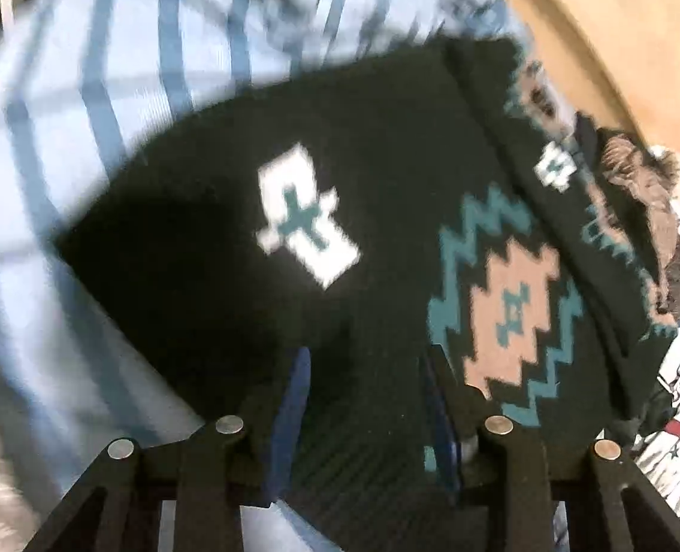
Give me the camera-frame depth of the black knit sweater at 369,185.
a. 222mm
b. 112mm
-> a. 222mm
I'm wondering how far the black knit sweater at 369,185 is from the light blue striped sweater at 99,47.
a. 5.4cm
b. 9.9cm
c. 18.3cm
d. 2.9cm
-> c. 18.3cm
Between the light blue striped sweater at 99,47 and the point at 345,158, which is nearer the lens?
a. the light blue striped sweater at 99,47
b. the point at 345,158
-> a. the light blue striped sweater at 99,47
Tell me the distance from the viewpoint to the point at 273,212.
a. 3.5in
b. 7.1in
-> b. 7.1in
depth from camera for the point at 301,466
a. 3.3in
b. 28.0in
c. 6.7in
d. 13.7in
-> c. 6.7in
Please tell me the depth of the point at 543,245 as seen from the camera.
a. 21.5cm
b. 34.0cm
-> b. 34.0cm
